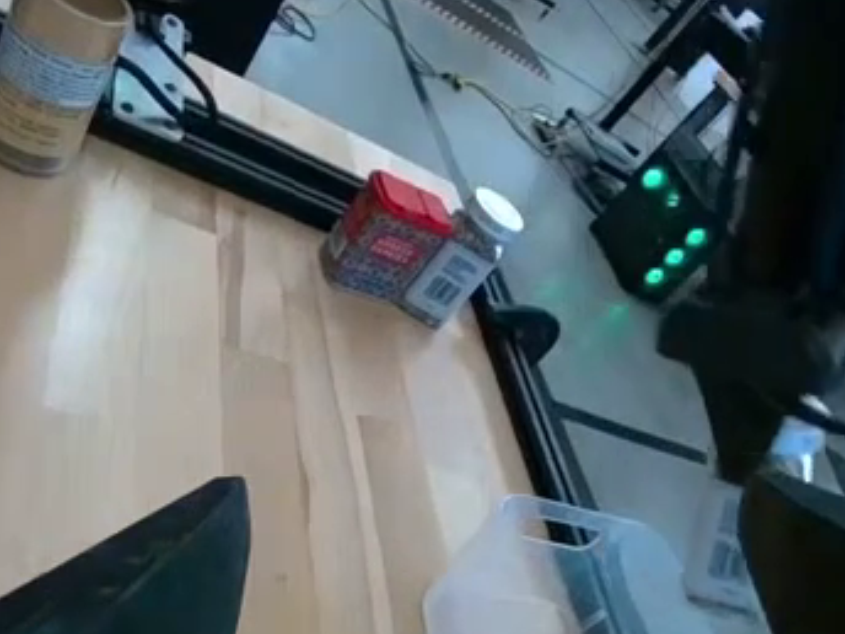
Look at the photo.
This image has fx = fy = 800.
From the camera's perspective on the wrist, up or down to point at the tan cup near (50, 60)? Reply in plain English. To be aimed dead at the tan cup near (50, 60), I should move in my camera view up.
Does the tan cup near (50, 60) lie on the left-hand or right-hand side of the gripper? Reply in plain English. Relative to the gripper, the tan cup near (50, 60) is on the left.
